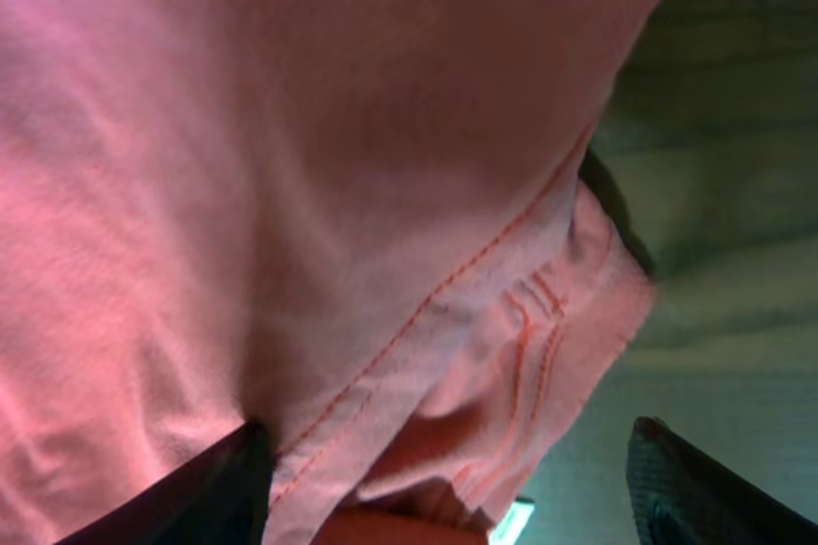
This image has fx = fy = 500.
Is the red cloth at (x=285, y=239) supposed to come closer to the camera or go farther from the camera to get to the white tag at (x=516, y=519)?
Farther.
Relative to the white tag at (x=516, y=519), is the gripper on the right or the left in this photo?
Left.
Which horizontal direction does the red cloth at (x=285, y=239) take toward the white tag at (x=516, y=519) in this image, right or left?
Right.
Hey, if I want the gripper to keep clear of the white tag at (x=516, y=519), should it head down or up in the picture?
Up.
